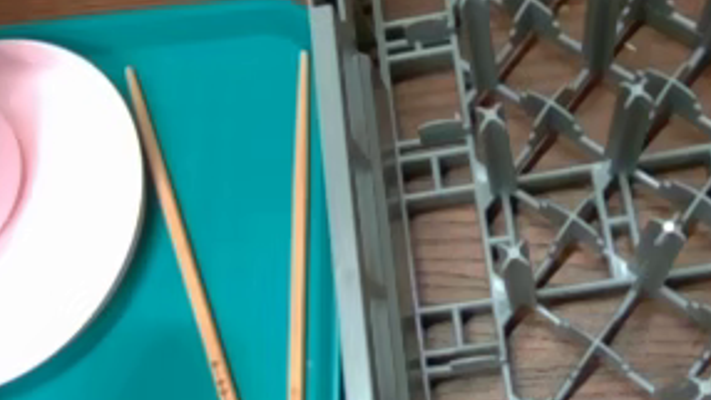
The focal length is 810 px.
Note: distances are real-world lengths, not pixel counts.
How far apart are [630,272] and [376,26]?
0.555ft

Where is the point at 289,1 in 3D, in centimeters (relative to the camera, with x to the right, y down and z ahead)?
(-3.3, -10.2, 41.8)

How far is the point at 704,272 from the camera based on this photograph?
327 millimetres

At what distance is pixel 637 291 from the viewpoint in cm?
32.8

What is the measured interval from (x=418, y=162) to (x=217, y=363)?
5.13 inches

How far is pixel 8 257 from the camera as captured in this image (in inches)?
16.47

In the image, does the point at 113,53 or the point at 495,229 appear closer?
the point at 495,229

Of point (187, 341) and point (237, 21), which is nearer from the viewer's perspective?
point (187, 341)

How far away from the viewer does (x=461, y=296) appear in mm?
361

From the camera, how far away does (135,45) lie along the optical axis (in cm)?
44.7

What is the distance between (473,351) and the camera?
0.34m

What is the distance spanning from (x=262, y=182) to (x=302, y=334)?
0.08 metres

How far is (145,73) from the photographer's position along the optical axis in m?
0.44

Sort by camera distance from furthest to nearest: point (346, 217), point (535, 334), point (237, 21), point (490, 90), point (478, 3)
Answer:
1. point (237, 21)
2. point (490, 90)
3. point (535, 334)
4. point (478, 3)
5. point (346, 217)

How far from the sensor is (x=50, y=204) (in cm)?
42.1

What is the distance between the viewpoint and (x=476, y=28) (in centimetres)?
33.8

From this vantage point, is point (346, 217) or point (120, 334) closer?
point (346, 217)

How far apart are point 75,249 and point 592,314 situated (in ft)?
0.82

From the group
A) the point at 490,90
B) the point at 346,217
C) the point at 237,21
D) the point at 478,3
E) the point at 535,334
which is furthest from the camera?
the point at 237,21

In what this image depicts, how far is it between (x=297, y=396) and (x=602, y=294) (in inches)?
5.56

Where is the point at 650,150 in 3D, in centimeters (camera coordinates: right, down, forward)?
(13.3, -2.2, 35.5)

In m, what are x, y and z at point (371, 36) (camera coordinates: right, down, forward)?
(0.008, -0.080, 0.393)

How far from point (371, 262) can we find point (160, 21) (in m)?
0.21
